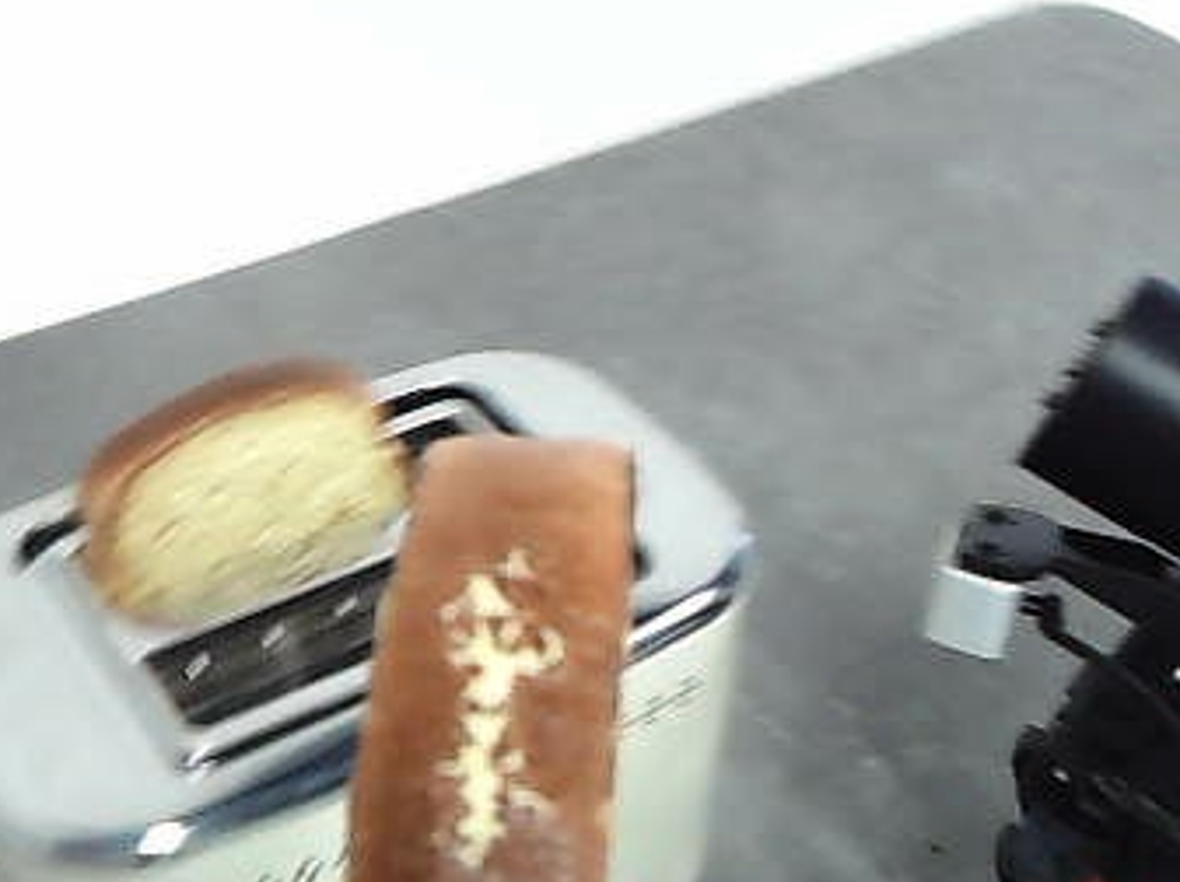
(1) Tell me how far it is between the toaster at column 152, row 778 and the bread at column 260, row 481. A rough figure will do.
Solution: 4 inches.
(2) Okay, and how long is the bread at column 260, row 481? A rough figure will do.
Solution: 4 inches.
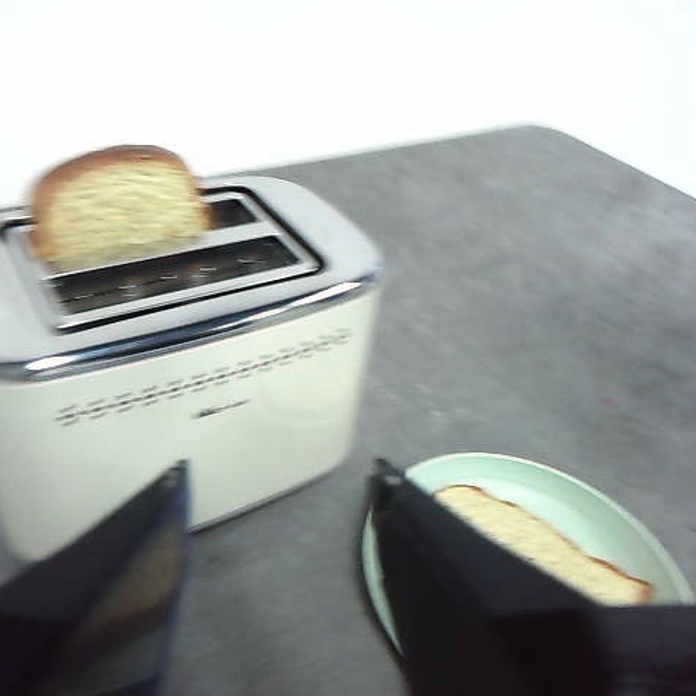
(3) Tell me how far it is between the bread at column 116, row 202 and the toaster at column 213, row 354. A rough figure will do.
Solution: 4 inches.
